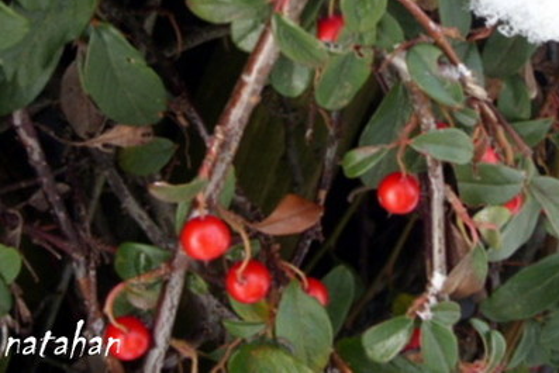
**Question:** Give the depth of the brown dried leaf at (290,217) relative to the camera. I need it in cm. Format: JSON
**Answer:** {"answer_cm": 22.3}

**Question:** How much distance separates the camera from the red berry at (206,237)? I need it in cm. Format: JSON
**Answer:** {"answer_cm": 20.3}

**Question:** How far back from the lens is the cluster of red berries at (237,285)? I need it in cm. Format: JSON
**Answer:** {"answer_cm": 21.5}

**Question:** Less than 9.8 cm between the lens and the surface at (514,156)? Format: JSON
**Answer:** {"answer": false}

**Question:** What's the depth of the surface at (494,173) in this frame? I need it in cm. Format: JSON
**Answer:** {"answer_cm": 21.5}

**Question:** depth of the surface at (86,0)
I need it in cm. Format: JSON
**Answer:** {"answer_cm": 21.8}

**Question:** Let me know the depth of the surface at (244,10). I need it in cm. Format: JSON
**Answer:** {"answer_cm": 19.8}

